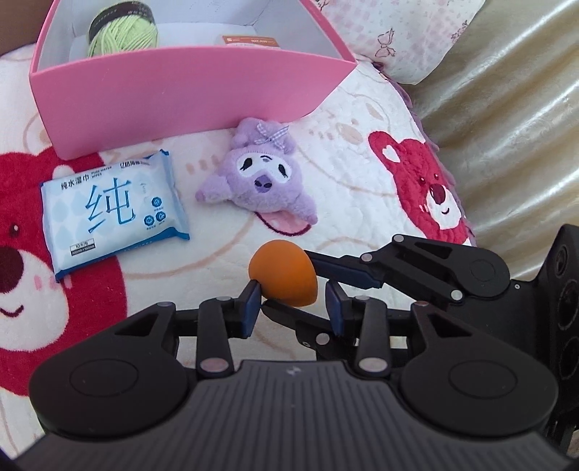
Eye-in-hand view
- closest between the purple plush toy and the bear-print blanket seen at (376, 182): The purple plush toy
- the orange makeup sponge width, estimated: 43 mm
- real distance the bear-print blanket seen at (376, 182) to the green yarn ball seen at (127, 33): 338 mm
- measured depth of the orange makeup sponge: 155 mm
